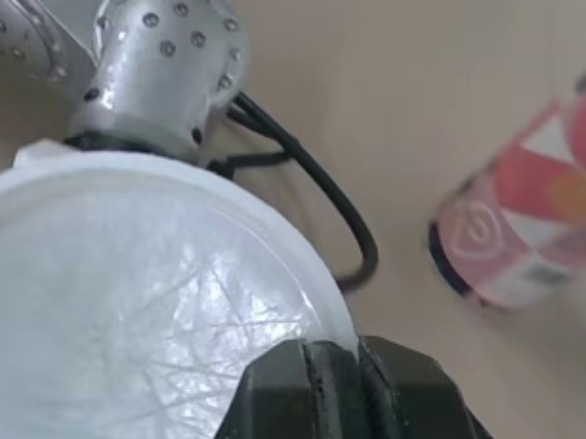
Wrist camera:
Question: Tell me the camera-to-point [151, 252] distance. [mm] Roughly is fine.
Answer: approximately 109 mm

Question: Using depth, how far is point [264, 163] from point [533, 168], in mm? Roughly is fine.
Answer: approximately 112 mm

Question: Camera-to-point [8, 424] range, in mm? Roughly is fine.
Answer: approximately 105 mm

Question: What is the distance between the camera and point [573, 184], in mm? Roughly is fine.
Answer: approximately 290 mm

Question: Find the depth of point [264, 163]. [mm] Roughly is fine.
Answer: approximately 335 mm

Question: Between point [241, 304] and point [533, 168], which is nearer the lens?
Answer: point [241, 304]

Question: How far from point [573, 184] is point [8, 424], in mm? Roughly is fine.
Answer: approximately 240 mm

